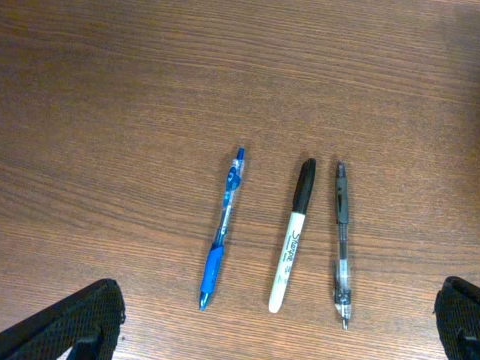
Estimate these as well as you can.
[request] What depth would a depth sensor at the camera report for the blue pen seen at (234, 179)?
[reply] 11.3 inches
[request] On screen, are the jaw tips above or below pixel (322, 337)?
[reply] Above
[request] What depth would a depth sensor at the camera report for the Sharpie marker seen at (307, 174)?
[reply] 11.3 inches
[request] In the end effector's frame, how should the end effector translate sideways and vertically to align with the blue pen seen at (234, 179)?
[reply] 1.7 inches left, 2.1 inches down
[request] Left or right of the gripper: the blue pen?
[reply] Left
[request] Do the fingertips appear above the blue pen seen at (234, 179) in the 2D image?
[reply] No
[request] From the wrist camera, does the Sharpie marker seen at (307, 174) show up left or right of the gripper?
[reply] Right
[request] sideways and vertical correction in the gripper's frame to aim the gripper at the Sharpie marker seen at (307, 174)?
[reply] 0.8 inches right, 2.0 inches down
